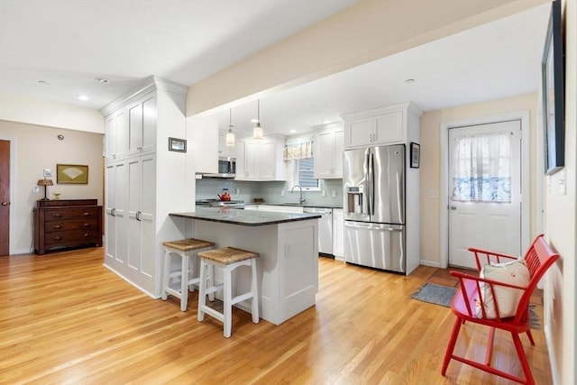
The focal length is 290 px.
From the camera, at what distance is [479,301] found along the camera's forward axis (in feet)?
5.68

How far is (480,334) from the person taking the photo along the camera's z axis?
2334mm

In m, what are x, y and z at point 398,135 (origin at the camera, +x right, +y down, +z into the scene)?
(1.50, -0.77, 3.91)

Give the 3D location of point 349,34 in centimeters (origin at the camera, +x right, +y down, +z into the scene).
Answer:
(41, -106, 193)

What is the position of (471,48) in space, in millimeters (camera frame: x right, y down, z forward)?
(1522, -1197, 2385)

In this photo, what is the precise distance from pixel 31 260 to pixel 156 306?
328 cm

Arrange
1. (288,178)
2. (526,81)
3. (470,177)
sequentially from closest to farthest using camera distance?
(526,81)
(470,177)
(288,178)

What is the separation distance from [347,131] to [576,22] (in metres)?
3.42

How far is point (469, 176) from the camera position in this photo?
13.4ft

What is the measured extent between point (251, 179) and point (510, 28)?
477 cm

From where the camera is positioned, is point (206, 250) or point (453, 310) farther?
point (206, 250)

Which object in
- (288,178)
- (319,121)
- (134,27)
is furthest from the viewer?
(288,178)

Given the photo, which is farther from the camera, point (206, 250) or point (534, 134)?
point (534, 134)

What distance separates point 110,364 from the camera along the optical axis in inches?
75.2

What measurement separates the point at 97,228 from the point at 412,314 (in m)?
5.68

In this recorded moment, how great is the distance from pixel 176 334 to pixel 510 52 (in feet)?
12.0

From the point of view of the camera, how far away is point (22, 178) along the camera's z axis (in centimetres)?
508

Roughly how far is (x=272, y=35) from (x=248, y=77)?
1.63 ft

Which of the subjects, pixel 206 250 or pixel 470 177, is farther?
pixel 470 177

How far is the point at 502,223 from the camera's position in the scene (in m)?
3.83

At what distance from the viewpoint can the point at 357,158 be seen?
4.30 m

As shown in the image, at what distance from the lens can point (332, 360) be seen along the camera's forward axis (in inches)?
77.5

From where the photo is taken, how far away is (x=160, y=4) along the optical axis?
1.90 meters
